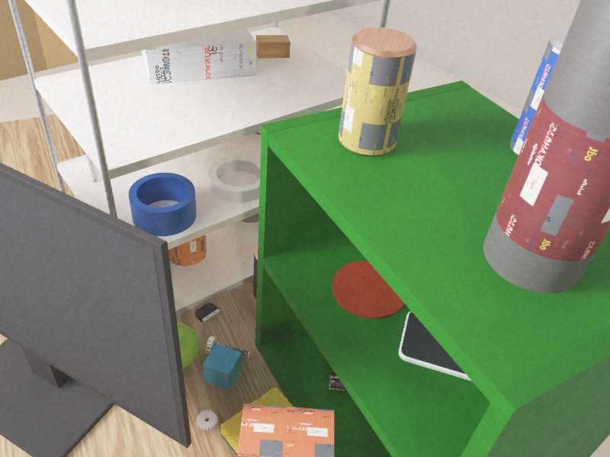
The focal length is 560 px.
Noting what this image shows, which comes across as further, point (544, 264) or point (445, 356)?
point (445, 356)

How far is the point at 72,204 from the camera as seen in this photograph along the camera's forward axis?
48.6 cm

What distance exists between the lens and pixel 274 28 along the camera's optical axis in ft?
3.532

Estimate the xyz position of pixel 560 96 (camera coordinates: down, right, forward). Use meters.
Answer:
(-0.093, 0.179, 0.390)

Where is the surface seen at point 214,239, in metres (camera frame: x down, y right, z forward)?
(0.022, -0.177, 1.088)

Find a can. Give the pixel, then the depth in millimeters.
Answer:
(376, 90), 557 millimeters

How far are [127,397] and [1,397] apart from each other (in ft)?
0.858

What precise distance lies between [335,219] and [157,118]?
1.250 feet

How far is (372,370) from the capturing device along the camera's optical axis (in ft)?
2.123

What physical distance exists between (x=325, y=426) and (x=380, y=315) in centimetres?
15.1

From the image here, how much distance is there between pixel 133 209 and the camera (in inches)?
32.98

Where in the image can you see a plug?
(207,312)

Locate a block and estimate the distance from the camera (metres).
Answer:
(273, 46), 0.966 metres

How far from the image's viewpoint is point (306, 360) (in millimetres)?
891

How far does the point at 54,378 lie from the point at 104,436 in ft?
0.371

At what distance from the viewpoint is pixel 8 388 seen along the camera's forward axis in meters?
0.824

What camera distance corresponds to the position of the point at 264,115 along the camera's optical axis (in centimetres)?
83.3

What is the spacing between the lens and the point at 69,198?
1.610 feet

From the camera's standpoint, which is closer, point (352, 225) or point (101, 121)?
point (352, 225)

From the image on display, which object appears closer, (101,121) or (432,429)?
(432,429)
